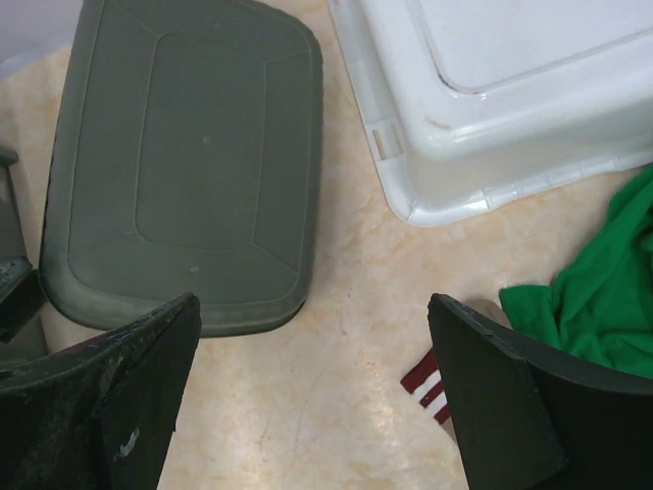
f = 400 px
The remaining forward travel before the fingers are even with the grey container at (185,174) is 19cm.
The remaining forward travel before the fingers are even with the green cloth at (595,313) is 10cm.
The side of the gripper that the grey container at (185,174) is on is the left.
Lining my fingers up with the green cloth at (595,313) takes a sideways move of 25cm right.
